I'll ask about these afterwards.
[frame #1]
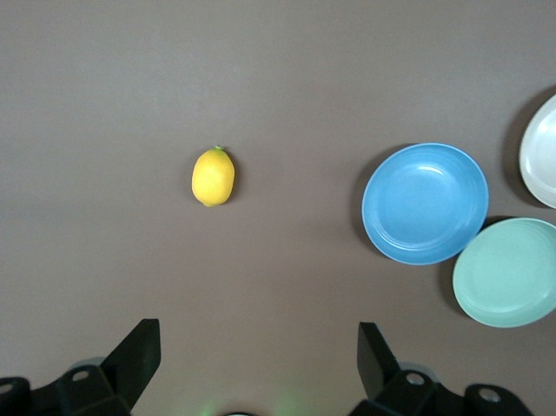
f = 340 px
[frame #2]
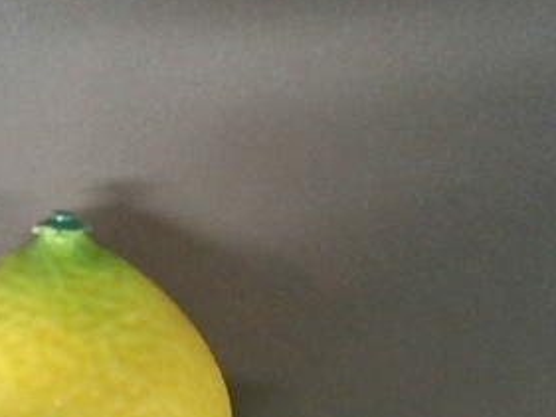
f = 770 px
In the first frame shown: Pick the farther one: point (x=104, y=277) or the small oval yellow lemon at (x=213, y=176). point (x=104, y=277)
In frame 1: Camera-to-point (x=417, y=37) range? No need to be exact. about 49 cm
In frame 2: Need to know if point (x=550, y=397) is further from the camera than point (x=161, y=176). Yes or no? yes
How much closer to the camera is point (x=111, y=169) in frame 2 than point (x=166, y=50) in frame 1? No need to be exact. 35 cm
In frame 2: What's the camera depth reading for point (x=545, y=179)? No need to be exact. about 16 cm
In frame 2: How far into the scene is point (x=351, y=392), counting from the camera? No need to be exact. about 17 cm
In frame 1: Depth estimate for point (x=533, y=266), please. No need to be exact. about 56 cm
